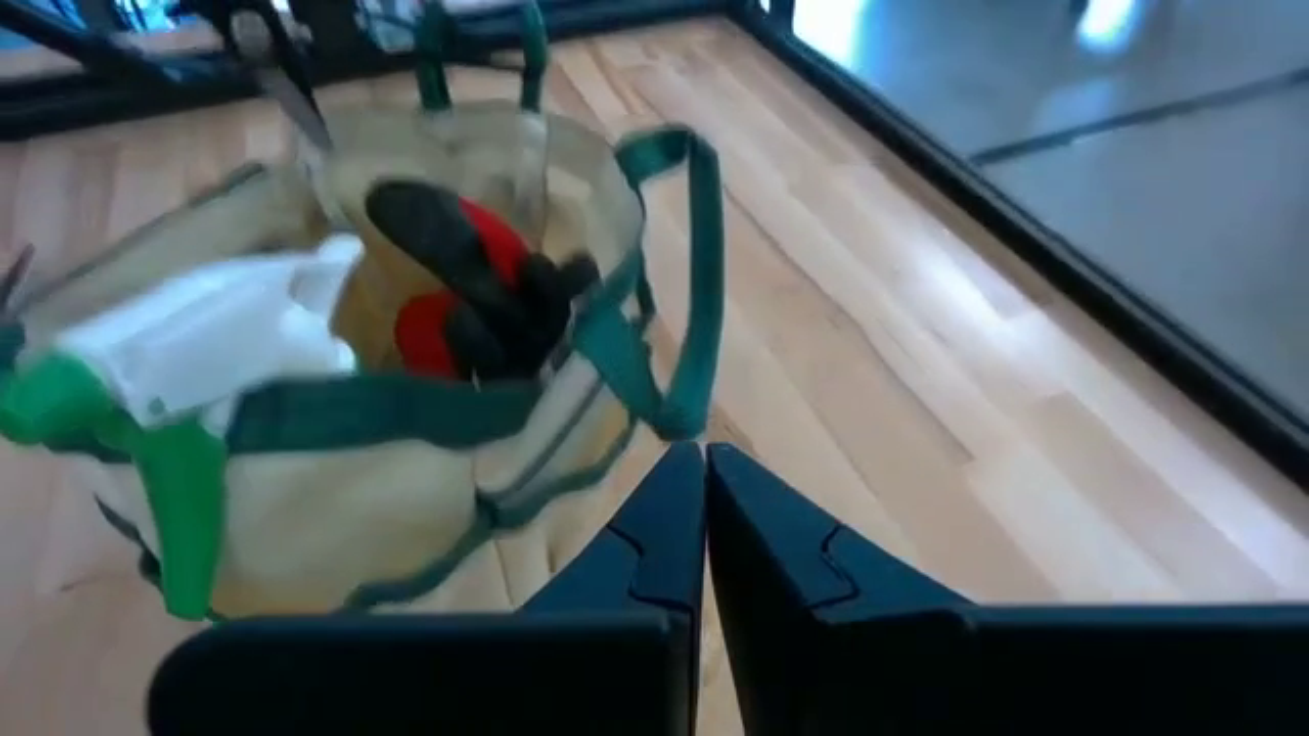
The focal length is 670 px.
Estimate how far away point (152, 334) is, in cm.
13.7
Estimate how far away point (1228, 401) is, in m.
0.326
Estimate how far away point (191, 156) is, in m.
0.493
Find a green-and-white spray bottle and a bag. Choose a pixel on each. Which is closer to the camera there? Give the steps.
Green-and-white spray bottle: at (144, 375), depth ≈ 13.3 cm
Bag: at (393, 463), depth ≈ 16.8 cm
Depths: 13.3 < 16.8
Answer: green-and-white spray bottle
